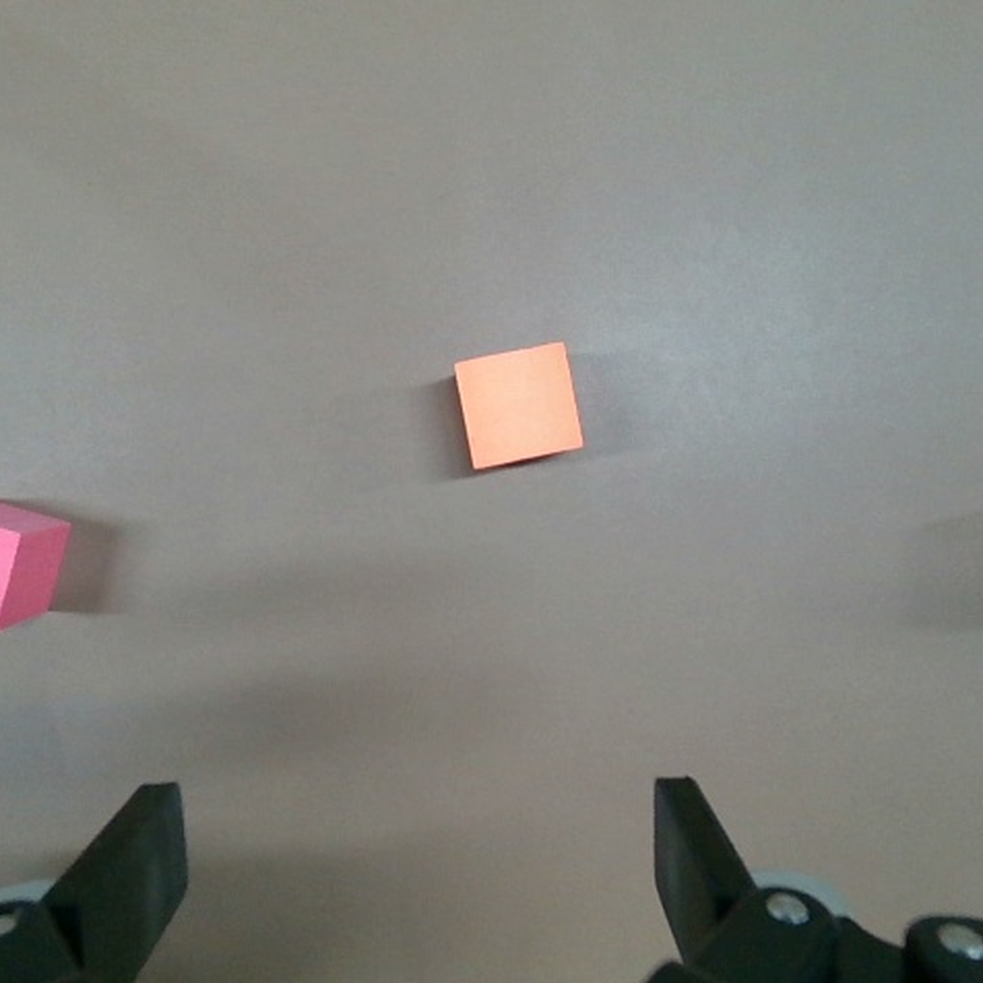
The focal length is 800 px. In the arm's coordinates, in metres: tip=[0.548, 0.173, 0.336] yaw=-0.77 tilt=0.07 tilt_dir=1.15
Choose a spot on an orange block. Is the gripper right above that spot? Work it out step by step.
Orange block: pixel (519, 401)
Going straight down, the gripper lands at: (467, 568)
Offset right in the image ~ 0.031 m
Offset up in the image ~ 0.100 m
Image right, in the arm's axes = (cos(yaw), sin(yaw)) = (cos(-0.77), sin(-0.77)) = (0.718, -0.696)
Image up, in the arm's axes = (-sin(yaw), cos(yaw)) = (0.696, 0.718)
Move = offset right * image right + offset up * image up = 0.031 * (0.718, -0.696) + 0.100 * (0.696, 0.718) = (0.092, 0.050) m
New position = tip + move = (0.548, 0.173) + (0.092, 0.050) = (0.640, 0.223) m
Length of the move = sqrt(0.092**2 + 0.050**2) = 0.105 m
Lined up (within 0.02 m)? 0.105 >= 0.02, so no
